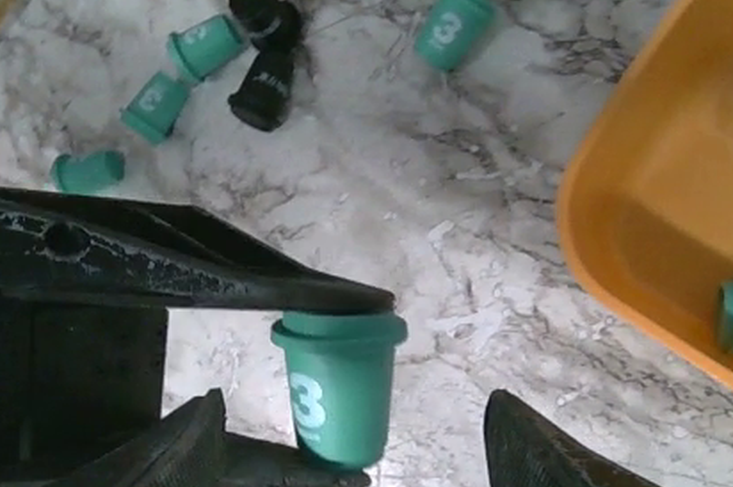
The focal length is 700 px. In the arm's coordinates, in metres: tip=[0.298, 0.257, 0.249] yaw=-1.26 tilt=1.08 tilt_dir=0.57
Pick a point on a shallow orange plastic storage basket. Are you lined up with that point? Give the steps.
Shallow orange plastic storage basket: pixel (687, 196)
Going straight down, the gripper lands at: (558, 422)
Gap right in the image ≈ 0.068 m
Gap up in the image ≈ 0.106 m
Image right, in the arm's axes = (cos(yaw), sin(yaw)) = (cos(-1.26), sin(-1.26)) = (0.306, -0.952)
Image up, in the arm's axes = (-sin(yaw), cos(yaw)) = (0.952, 0.306)
Move = gap right · image right + gap up · image up = 0.068 · (0.306, -0.952) + 0.106 · (0.952, 0.306) = (0.122, -0.032) m
New position = tip + move = (0.298, 0.257) + (0.122, -0.032) = (0.420, 0.225) m
Length of the move = √(0.122² + (-0.032)²) = 0.126 m
Lined up (within 0.02 m)? 0.126 ≥ 0.02, so no
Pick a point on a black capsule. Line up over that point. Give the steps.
Black capsule: pixel (260, 103)
Going straight down, the gripper lands at: (558, 422)
Gap right in the image ≈ -0.158 m
Gap up in the image ≈ 0.191 m
Image right, in the arm's axes = (cos(yaw), sin(yaw)) = (cos(-1.26), sin(-1.26)) = (0.306, -0.952)
Image up, in the arm's axes = (-sin(yaw), cos(yaw)) = (0.952, 0.306)
Move = gap right · image right + gap up · image up = -0.158 · (0.306, -0.952) + 0.191 · (0.952, 0.306) = (0.133, 0.209) m
New position = tip + move = (0.298, 0.257) + (0.133, 0.209) = (0.431, 0.466) m
Length of the move = √(0.133² + 0.209²) = 0.248 m
Lined up before the move (within 0.02 m)? 0.248 ≥ 0.02, so no
